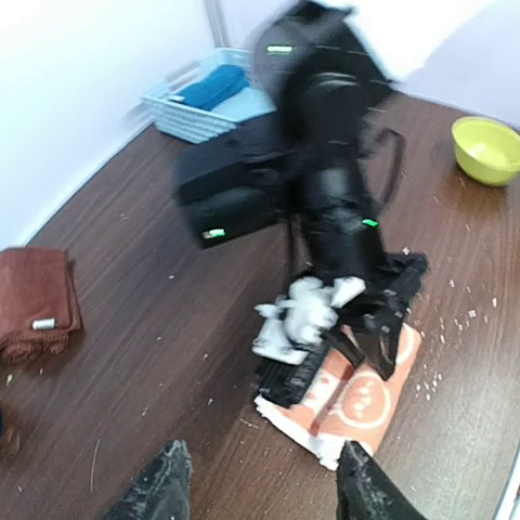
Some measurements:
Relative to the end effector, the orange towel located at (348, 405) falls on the right.
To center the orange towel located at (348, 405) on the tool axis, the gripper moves 6.9 cm to the right and 12.0 cm down.
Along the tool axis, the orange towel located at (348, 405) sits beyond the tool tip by 13.8 cm.
